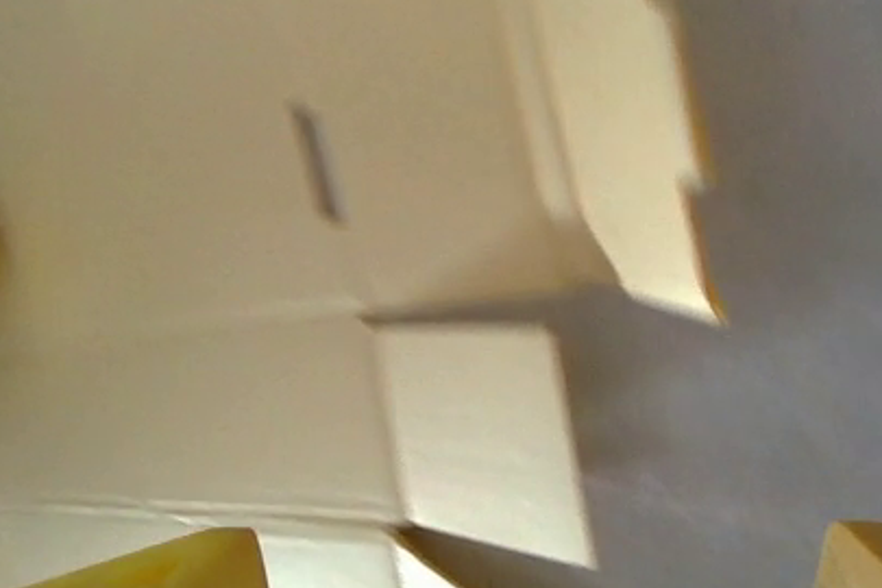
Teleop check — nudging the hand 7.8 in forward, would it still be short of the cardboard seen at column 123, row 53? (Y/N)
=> N
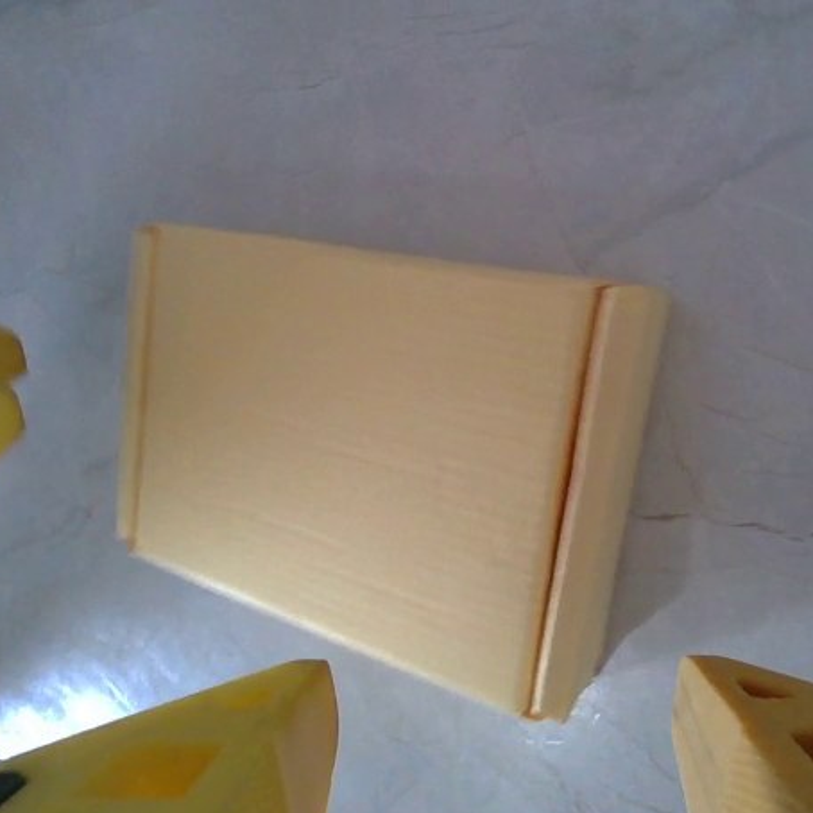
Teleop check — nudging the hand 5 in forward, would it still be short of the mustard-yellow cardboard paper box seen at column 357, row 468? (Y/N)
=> N
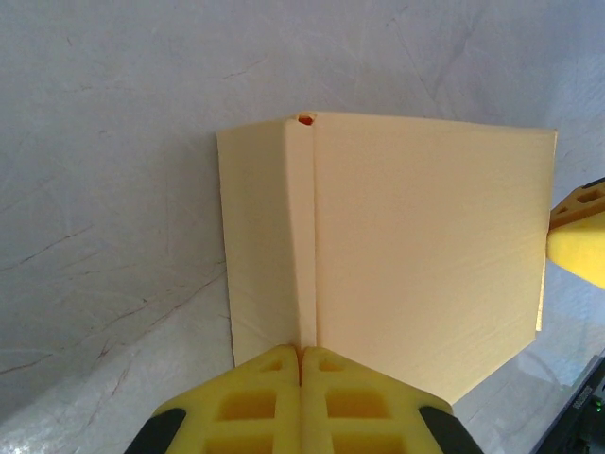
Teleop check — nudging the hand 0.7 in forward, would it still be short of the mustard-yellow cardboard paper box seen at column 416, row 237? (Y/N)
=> Y
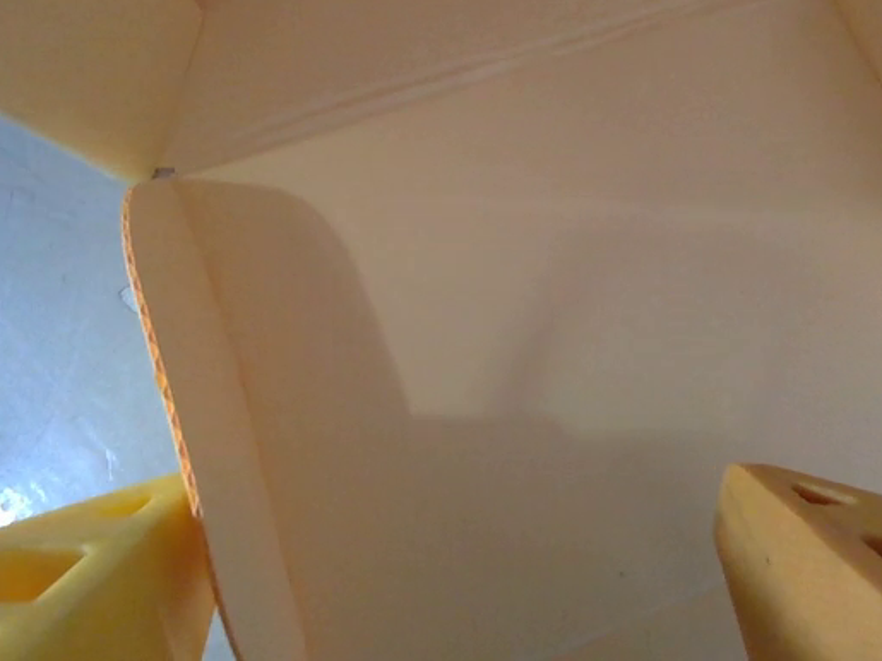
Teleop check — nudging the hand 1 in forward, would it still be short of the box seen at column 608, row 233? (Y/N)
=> Y
